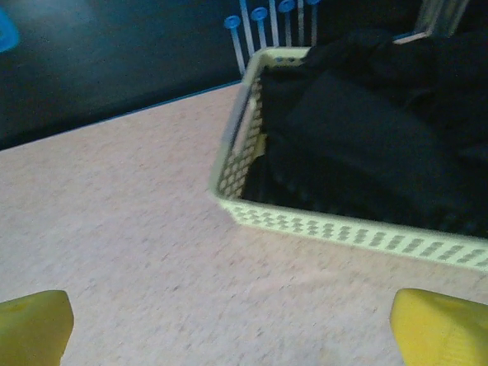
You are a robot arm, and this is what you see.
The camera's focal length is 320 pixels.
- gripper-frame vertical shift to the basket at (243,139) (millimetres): down by 42
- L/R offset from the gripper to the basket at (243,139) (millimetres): right by 18
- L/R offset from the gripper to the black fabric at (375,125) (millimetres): right by 133
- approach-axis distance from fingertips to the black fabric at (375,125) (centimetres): 21.7
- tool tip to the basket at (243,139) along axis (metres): 0.284
